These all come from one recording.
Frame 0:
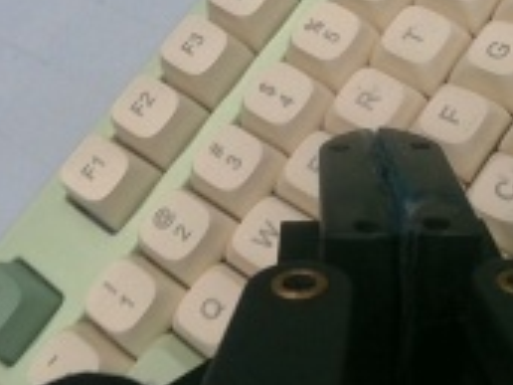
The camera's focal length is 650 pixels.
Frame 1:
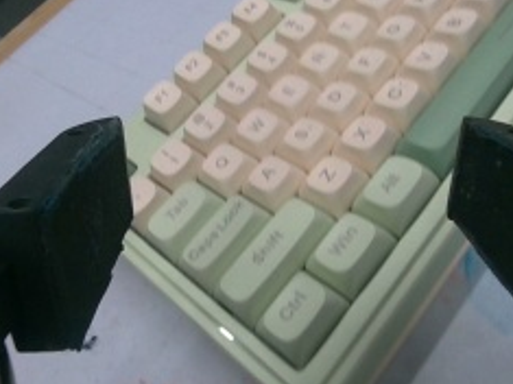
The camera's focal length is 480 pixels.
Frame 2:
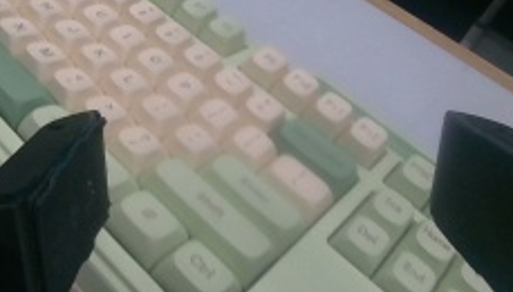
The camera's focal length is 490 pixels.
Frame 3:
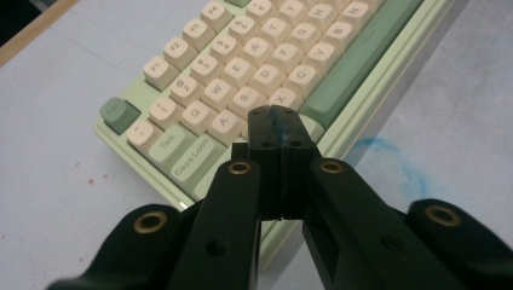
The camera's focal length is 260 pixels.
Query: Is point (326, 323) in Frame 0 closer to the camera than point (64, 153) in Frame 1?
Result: Yes.
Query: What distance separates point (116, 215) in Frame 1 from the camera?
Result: About 10.4 cm.
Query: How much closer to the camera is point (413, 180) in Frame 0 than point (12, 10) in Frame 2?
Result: 10.0 cm.
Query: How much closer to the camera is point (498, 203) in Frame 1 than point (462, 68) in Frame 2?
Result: 31.2 cm.
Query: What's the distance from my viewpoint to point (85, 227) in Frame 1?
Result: About 9.0 cm.
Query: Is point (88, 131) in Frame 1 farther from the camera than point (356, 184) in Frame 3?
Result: Yes.
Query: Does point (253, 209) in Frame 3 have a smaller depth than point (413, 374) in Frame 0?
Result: Yes.
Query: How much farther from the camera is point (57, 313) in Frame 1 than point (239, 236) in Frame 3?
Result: 2.7 cm.
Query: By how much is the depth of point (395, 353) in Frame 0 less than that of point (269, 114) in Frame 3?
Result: 2.5 cm.
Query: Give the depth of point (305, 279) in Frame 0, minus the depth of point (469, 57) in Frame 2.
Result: -38.4 cm.
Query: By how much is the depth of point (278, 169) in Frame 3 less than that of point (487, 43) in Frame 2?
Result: 147.4 cm.
